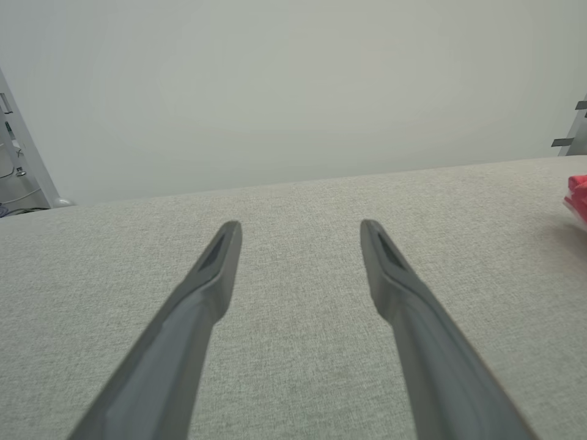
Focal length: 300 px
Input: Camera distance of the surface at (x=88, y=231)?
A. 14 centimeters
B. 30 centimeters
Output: B. 30 centimeters
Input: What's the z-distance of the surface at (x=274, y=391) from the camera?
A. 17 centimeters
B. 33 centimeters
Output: A. 17 centimeters
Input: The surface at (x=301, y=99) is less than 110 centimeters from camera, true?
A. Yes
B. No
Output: A. Yes
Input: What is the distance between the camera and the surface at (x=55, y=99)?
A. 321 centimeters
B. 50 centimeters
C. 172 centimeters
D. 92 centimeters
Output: B. 50 centimeters
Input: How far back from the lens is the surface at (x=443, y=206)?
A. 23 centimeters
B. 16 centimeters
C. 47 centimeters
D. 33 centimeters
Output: D. 33 centimeters
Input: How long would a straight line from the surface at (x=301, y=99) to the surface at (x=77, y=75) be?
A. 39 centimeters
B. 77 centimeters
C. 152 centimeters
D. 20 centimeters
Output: A. 39 centimeters
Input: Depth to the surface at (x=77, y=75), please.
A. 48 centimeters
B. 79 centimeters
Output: A. 48 centimeters
